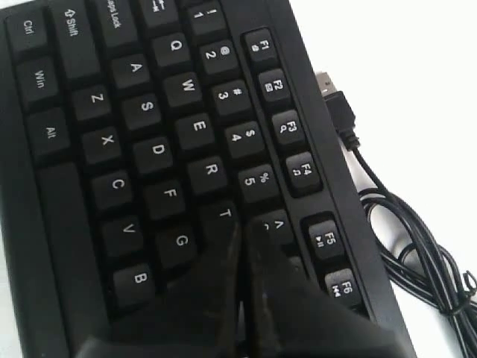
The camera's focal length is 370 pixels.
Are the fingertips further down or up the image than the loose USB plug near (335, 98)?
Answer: Down
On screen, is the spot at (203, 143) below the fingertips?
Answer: No
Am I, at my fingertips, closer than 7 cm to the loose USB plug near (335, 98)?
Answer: No
